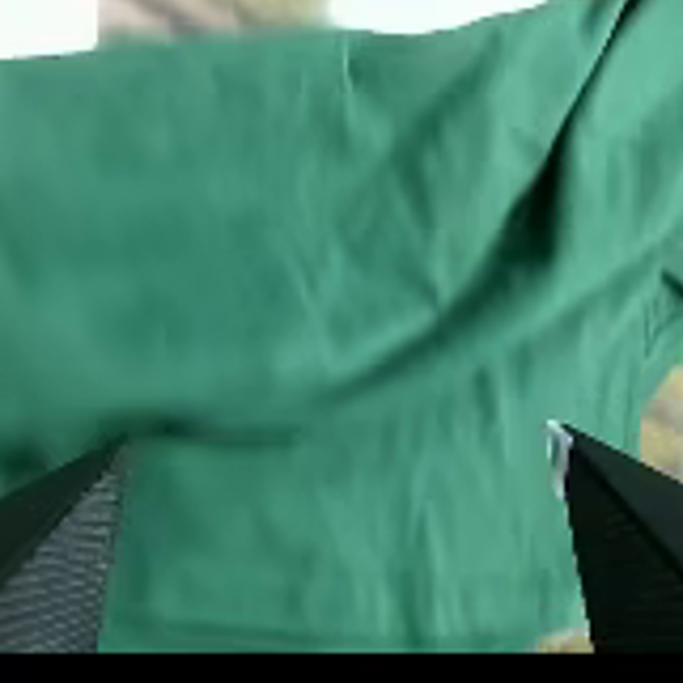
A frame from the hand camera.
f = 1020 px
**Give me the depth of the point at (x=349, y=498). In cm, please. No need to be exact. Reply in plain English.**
I'd say 39 centimetres.

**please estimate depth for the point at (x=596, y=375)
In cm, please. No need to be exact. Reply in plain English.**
Close to 51 centimetres.

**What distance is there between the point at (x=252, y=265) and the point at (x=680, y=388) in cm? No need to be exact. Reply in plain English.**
Estimated: 34 centimetres.

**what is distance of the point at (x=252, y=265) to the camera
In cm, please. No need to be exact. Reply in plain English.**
Looks like 34 centimetres.

